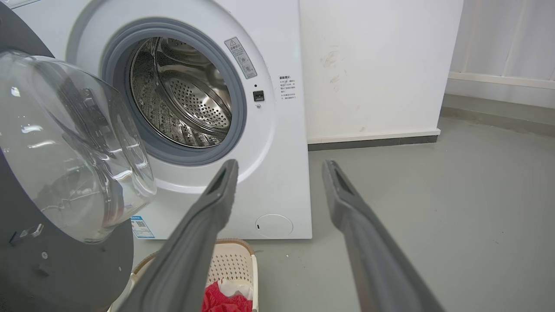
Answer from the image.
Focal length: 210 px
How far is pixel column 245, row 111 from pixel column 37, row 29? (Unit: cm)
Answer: 46.7
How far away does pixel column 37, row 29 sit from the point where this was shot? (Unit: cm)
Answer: 42.1
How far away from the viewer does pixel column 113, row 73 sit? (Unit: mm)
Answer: 473
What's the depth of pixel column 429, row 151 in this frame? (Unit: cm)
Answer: 100.8
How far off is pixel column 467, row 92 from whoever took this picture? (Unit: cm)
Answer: 130.0
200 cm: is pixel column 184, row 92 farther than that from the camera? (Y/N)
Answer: N
